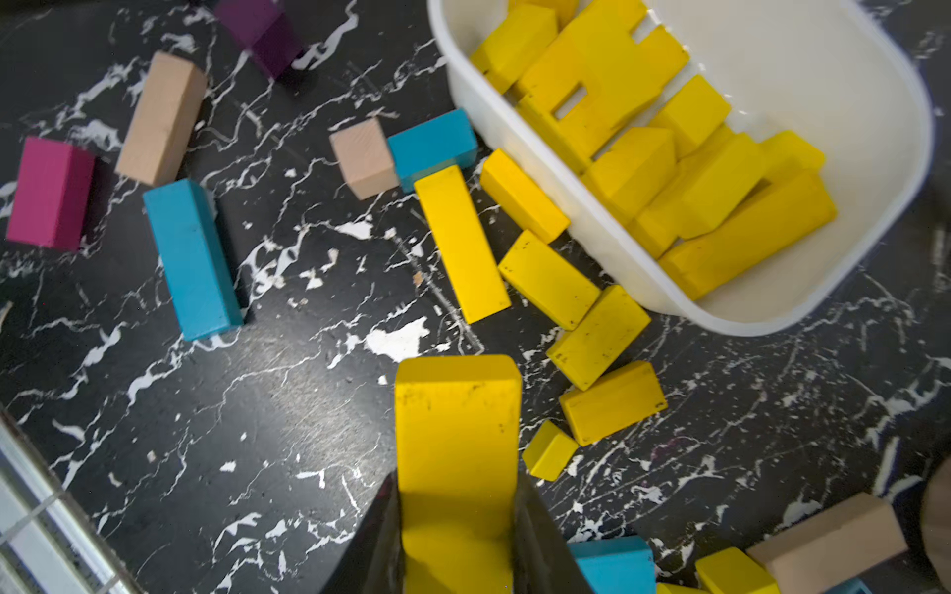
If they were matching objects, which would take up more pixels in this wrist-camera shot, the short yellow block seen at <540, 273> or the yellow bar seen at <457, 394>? the yellow bar
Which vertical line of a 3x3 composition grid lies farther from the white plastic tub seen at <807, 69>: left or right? left
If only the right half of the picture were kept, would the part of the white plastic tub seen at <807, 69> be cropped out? no
